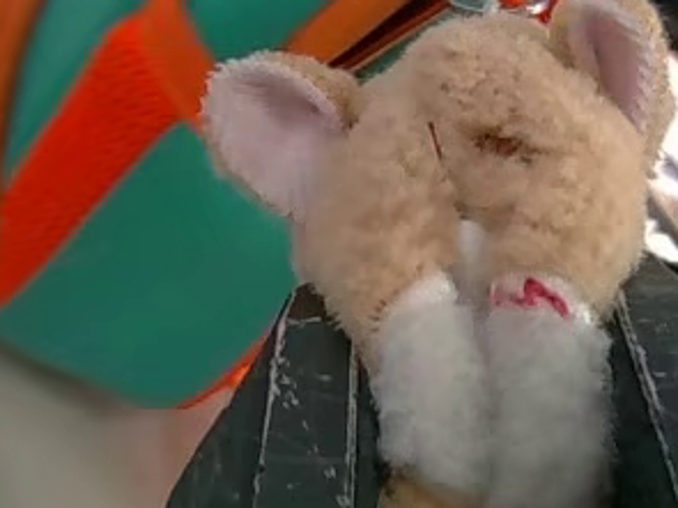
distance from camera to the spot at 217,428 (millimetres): 67
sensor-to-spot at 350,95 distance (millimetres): 88
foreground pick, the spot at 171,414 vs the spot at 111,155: spot at 111,155
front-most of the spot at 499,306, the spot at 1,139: spot at 499,306
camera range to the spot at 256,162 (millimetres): 89
